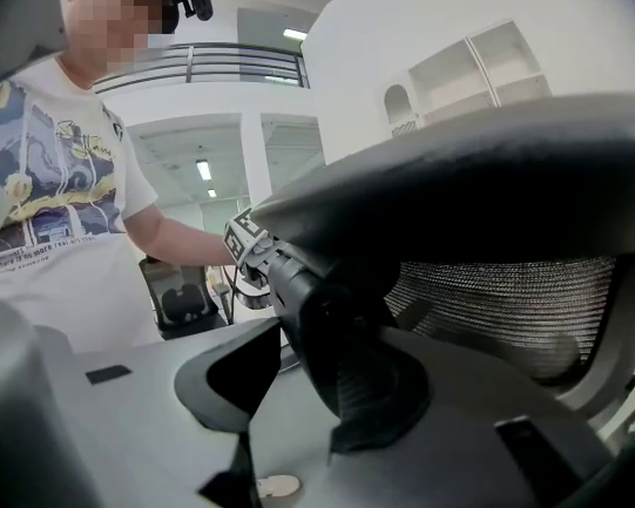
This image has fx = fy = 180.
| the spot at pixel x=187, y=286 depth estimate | 122 cm |
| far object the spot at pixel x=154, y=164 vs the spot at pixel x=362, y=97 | The spot at pixel x=154, y=164 |
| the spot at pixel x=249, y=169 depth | 177 cm |
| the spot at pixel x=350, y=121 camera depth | 154 cm |
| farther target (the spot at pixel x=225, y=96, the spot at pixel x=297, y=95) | The spot at pixel x=297, y=95 |
